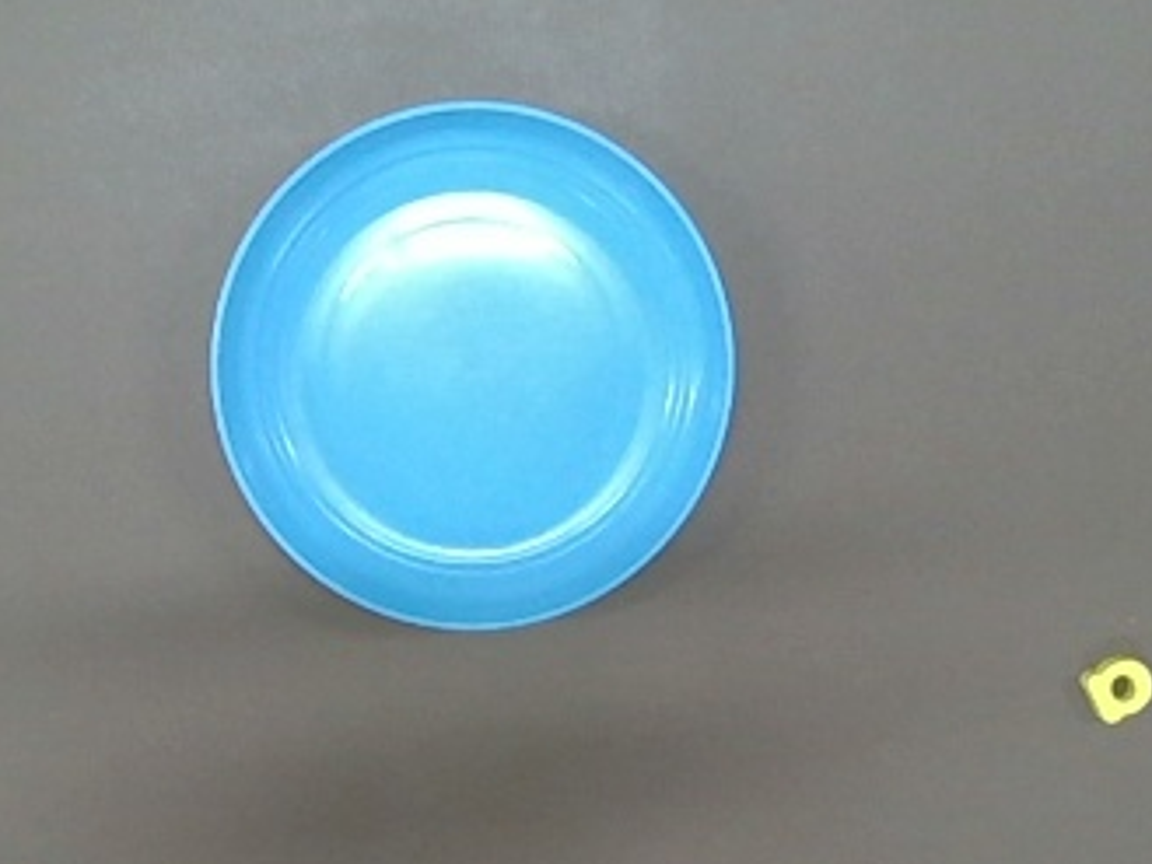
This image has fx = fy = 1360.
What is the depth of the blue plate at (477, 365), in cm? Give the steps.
Real size ≈ 20.0 cm
Edges: (211, 367), (737, 367)
Apparent size = 737 - 211 = 526 px
Depth = focal length · real size / apparent size = 1360 · 20.0 / 526 = 51.7 cm
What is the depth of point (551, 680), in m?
0.566
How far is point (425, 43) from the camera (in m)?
0.506
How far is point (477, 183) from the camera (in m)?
0.513
